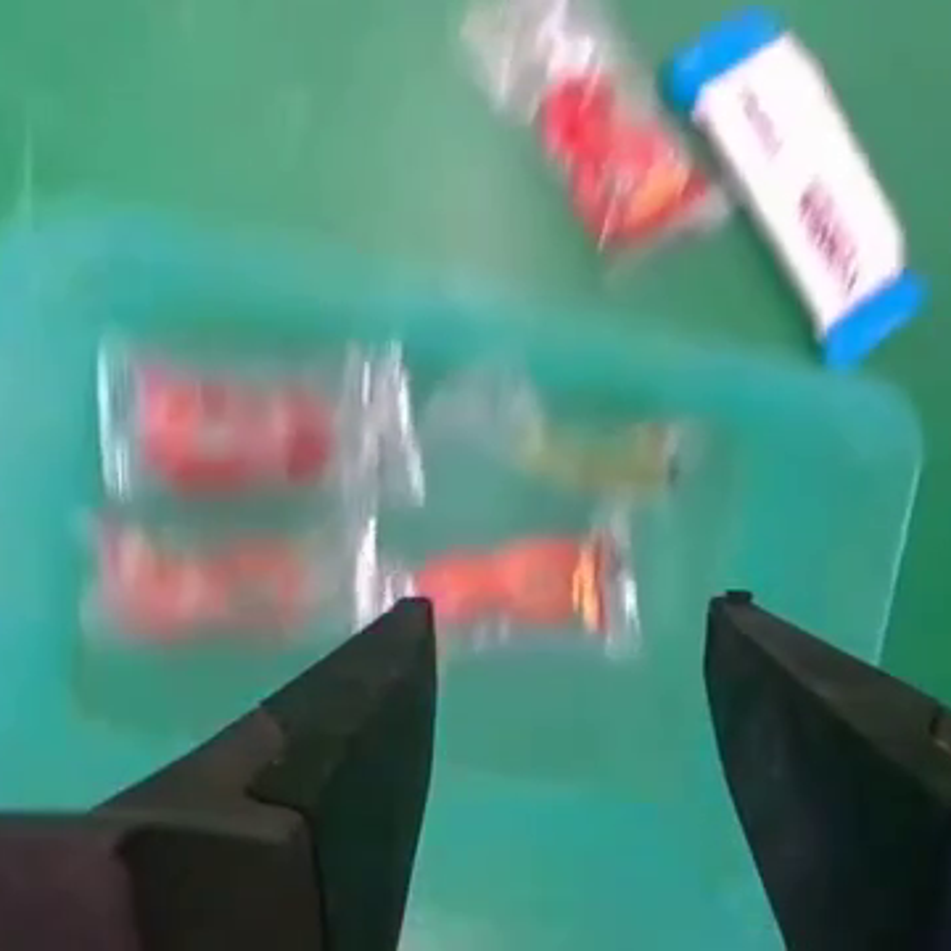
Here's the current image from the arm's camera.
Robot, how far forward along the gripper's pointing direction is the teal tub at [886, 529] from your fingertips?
140 mm

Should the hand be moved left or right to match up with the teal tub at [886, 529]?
right

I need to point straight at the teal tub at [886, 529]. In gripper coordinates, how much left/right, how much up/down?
right: 106 mm, down: 45 mm

